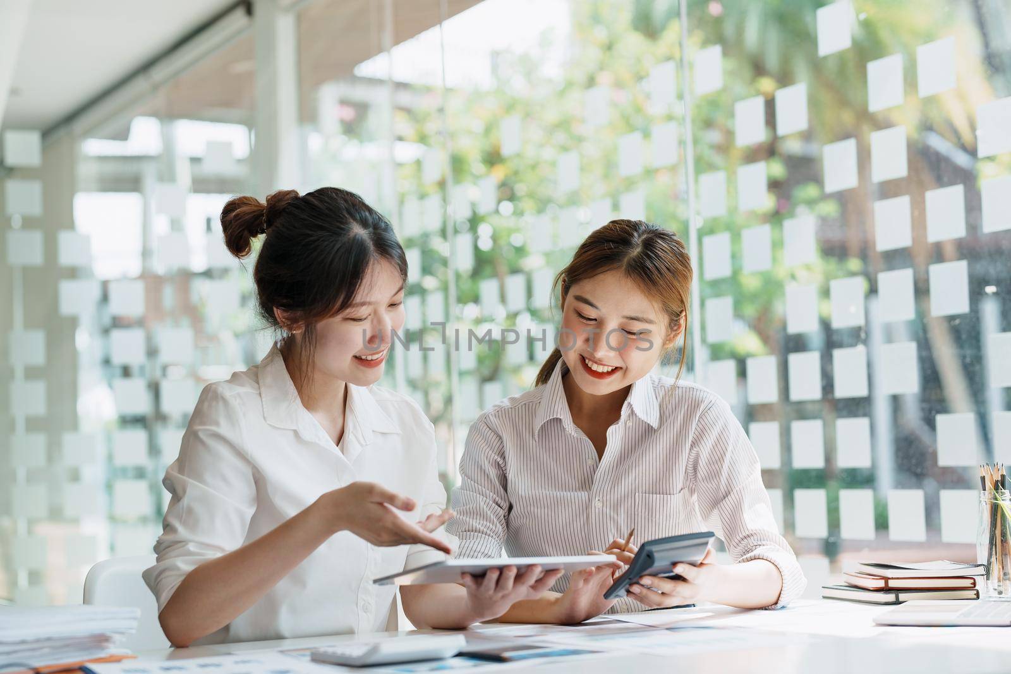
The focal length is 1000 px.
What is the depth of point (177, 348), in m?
4.18
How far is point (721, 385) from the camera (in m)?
2.66
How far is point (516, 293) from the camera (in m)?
3.50
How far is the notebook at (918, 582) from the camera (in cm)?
186.3
